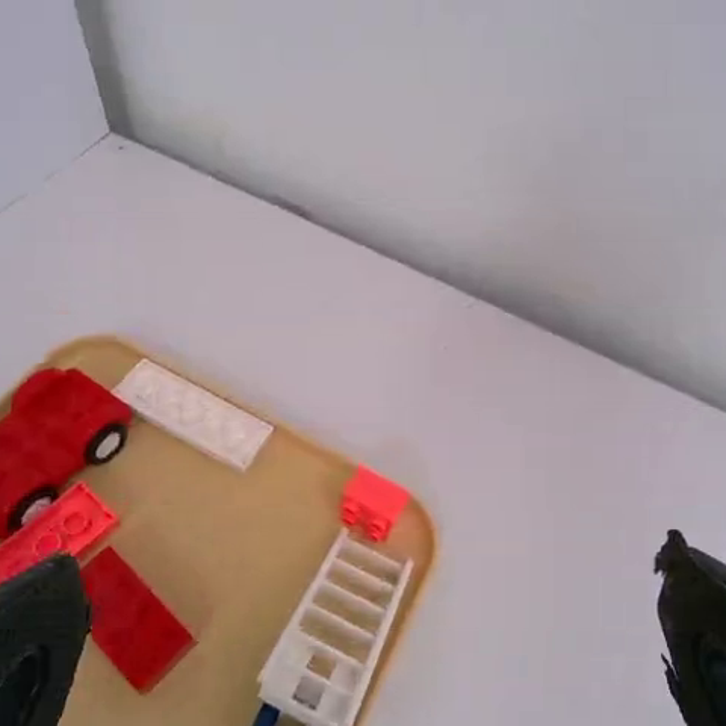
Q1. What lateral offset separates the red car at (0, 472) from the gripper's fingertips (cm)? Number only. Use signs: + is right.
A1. -19.3

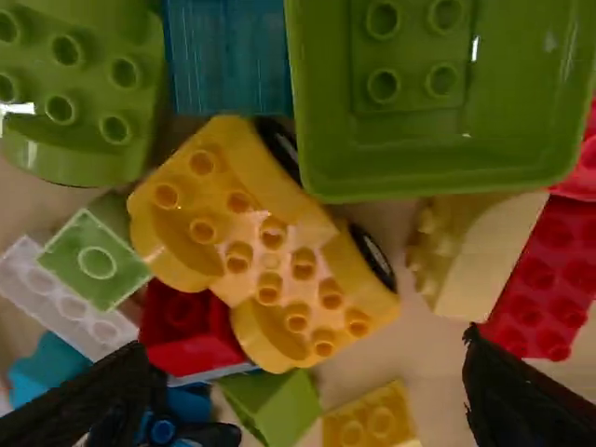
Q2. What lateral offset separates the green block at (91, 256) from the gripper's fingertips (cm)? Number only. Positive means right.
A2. -7.7

